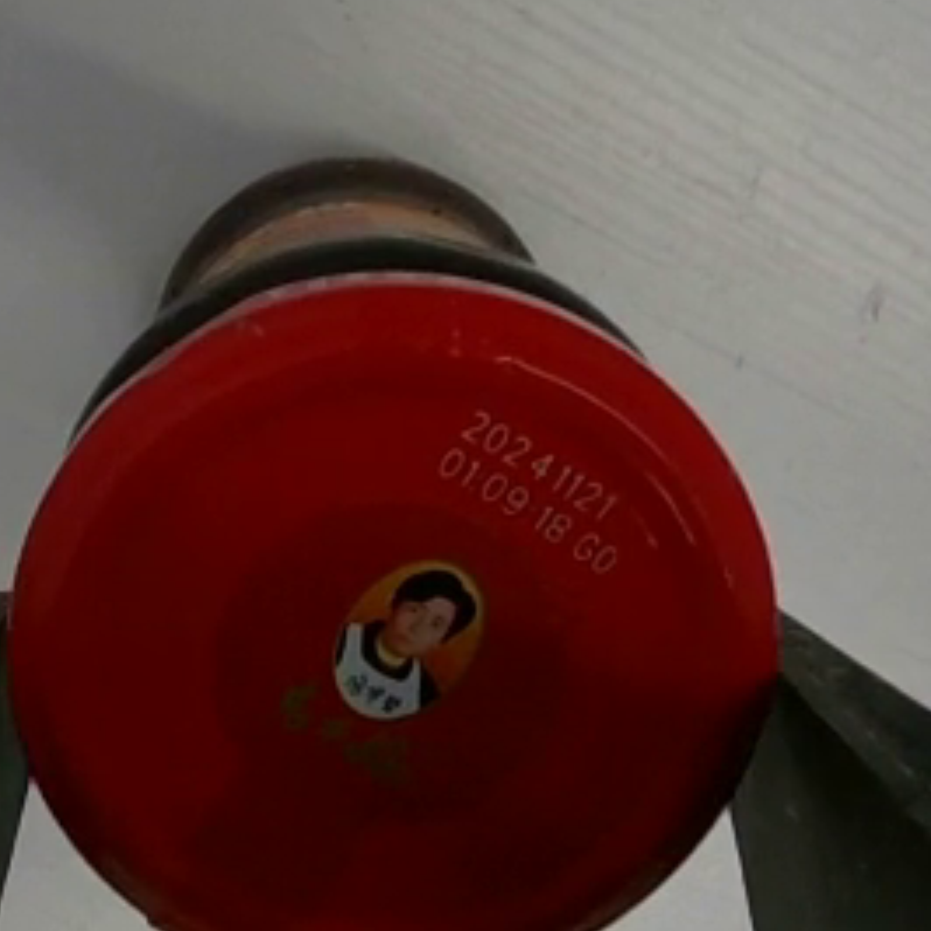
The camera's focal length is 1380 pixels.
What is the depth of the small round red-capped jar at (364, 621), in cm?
12.1
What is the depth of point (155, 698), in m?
0.117
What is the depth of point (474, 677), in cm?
11.9
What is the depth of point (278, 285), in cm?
12.1
